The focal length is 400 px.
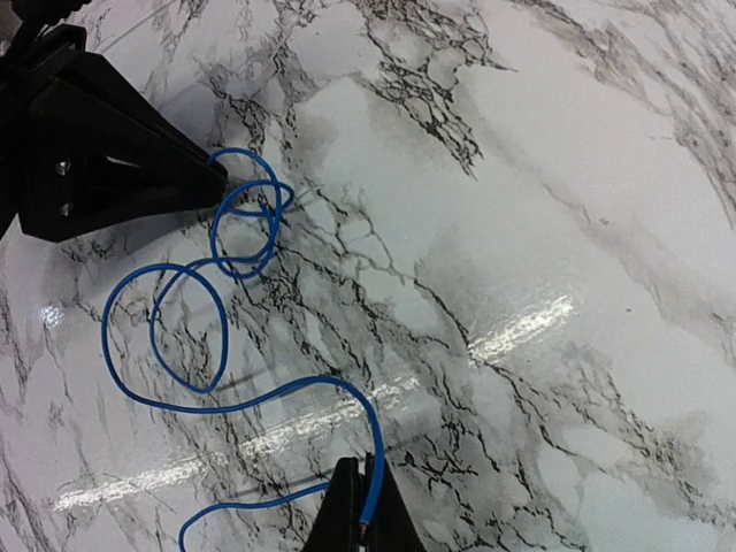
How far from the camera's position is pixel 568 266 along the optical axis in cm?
12.8

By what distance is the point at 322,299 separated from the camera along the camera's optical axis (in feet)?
0.47

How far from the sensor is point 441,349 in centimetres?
13.2

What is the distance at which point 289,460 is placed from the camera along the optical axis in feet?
0.44

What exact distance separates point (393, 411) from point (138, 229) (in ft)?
0.47

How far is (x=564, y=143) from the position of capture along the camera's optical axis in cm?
13.8

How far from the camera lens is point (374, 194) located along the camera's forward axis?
0.491 feet

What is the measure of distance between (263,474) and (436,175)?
0.13 meters

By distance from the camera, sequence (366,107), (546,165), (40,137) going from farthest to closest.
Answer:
(366,107), (546,165), (40,137)

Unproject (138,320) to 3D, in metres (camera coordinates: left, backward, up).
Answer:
(0.099, -0.160, -0.021)

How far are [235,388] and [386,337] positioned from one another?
0.06 m

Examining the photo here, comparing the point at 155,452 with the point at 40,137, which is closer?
the point at 40,137

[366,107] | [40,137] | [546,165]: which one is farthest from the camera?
[366,107]

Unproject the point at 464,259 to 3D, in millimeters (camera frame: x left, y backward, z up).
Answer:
(-37, -137, 5)

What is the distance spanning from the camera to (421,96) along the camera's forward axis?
15.6cm

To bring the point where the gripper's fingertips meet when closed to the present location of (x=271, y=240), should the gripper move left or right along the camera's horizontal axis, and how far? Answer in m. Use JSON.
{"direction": "left", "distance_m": 0.035}

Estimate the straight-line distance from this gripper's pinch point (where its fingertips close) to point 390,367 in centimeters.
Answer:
4.6

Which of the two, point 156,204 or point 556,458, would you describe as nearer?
point 556,458

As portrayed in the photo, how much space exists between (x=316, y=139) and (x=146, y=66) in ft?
0.48

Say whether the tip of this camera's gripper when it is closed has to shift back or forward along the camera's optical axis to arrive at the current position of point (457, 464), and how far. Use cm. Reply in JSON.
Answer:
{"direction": "forward", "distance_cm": 2.8}

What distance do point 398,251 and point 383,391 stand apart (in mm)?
50

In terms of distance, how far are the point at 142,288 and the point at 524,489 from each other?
0.18 meters

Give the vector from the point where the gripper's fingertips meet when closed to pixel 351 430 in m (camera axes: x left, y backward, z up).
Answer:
(0.004, -0.038, -0.003)

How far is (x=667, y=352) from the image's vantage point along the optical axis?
0.11 metres

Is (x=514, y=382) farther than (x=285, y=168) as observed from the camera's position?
No

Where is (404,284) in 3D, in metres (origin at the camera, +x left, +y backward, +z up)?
(-0.016, -0.139, -0.004)

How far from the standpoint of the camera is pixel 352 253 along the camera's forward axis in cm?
14.6
